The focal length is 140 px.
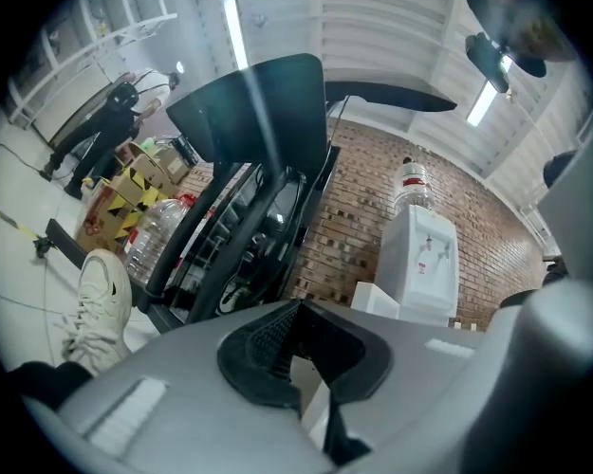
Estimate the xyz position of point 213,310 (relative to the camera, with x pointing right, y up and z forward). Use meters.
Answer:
(-0.173, -0.153, 0.256)

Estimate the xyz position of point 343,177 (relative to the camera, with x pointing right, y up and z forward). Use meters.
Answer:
(0.392, 0.491, 1.094)

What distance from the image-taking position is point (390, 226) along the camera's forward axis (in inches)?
27.07

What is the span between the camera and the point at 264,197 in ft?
1.097

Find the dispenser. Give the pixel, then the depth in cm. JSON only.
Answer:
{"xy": [420, 268], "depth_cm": 45.0}

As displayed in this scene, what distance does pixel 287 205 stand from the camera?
52.2 cm

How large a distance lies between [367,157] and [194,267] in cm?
156.4

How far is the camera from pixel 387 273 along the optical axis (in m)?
0.561

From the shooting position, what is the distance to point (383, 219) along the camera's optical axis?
0.939m

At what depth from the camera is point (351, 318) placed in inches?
3.10

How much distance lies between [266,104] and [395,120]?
7.965 ft

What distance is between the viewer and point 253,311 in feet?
0.291

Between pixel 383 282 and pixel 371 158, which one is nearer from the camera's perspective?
pixel 383 282

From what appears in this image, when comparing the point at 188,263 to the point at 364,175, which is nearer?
the point at 188,263

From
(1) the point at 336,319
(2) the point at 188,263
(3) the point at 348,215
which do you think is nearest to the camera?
(1) the point at 336,319

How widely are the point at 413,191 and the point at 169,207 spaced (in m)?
1.171

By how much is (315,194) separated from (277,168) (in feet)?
0.747

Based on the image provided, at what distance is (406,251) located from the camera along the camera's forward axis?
464 mm
